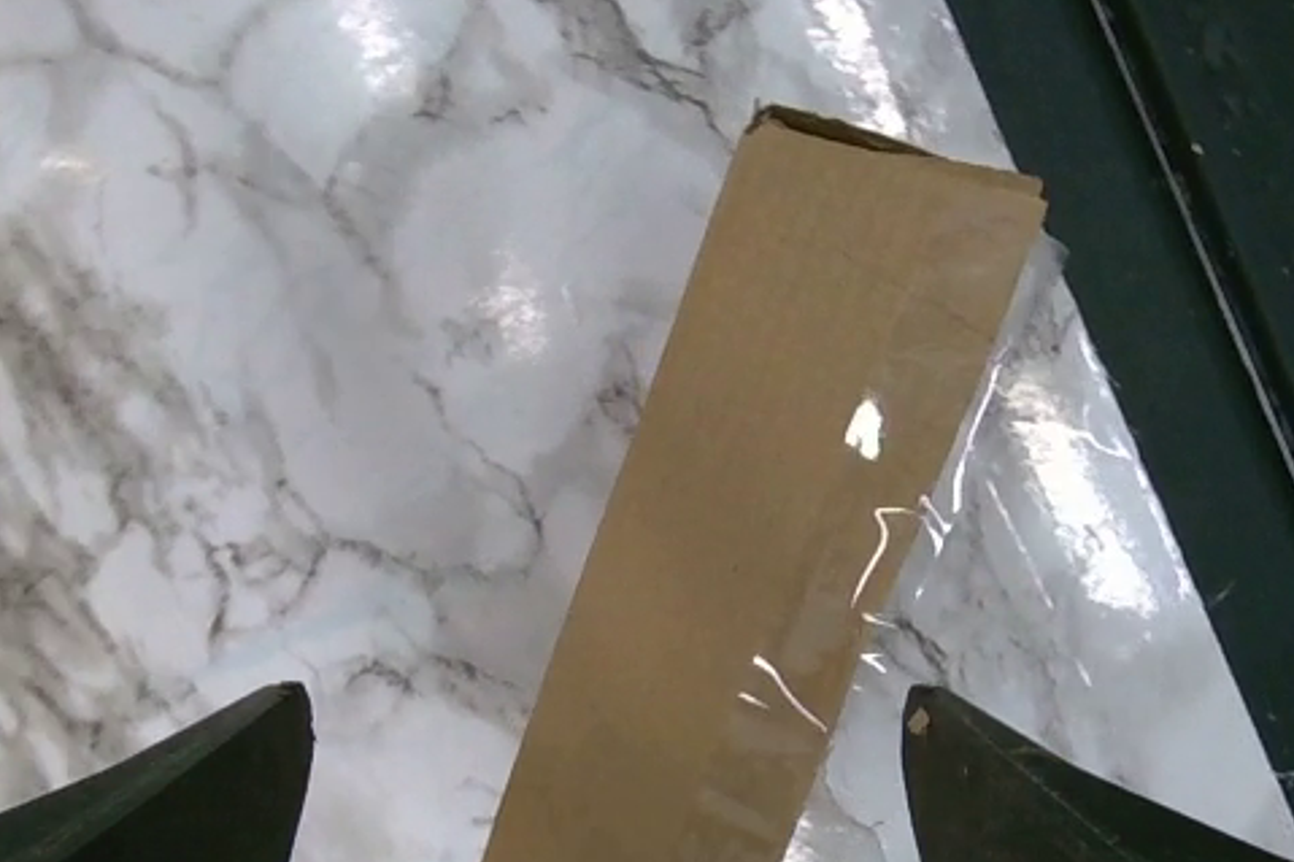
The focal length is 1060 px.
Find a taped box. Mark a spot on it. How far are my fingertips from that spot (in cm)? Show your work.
Where the fingertips would meet: at (602, 714), depth ~ 14.9 cm
Taped box: at (860, 268), depth ~ 17.2 cm
Forward = object depth - fingertip depth = 17.2 - 14.9 = 2.3 cm
Right of the fingertips ~ 4.1 cm
Down from the fingertips ~ -7.0 cm
Straight-line distance = sqrt(forward**2 + right**2 + down**2) = sqrt(2.3**2 + 4.1**2 + (-7.0)**2) = 8.4 cm
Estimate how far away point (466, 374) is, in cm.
27.9
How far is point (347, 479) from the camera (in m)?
0.286
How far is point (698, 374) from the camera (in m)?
0.181
